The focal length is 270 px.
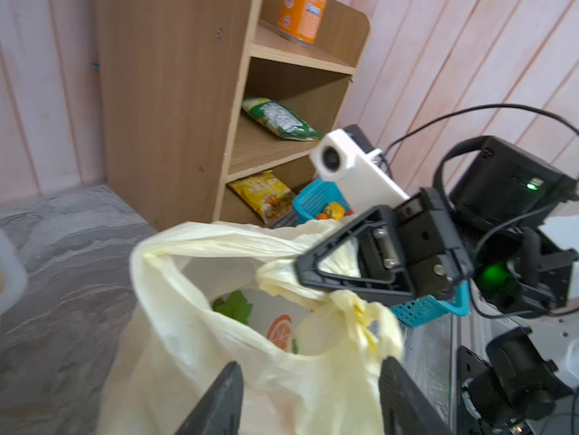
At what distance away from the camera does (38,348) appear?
1.039 feet

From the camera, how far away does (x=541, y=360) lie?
12.46 inches

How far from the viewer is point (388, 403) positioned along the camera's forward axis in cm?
8.1

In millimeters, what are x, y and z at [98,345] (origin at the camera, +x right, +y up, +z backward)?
(-224, -142, -335)

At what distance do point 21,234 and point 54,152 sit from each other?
5.92 inches

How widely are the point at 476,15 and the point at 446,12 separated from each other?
0.057 m

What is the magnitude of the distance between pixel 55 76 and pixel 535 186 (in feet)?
2.073

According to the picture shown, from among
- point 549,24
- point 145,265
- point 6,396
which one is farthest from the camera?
point 549,24

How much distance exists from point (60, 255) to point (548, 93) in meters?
0.870

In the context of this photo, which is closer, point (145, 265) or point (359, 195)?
point (145, 265)

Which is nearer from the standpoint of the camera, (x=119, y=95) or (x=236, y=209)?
(x=119, y=95)

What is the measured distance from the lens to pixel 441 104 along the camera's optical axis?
0.573 metres

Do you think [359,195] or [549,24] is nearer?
[359,195]

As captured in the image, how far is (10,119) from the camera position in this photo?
0.429m

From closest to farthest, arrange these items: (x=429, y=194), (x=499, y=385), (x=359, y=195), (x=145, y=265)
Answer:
(x=145, y=265), (x=429, y=194), (x=359, y=195), (x=499, y=385)

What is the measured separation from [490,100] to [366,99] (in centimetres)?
26.3

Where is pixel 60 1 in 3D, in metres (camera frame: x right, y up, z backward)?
(-0.325, 0.288, -0.412)

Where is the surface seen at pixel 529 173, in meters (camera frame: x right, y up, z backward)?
(0.180, 0.030, -0.187)

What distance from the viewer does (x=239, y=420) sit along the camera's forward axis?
0.089 m

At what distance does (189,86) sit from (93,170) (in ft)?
1.158

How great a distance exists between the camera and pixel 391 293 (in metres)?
0.170

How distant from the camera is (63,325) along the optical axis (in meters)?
0.342

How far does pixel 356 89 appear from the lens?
657 millimetres
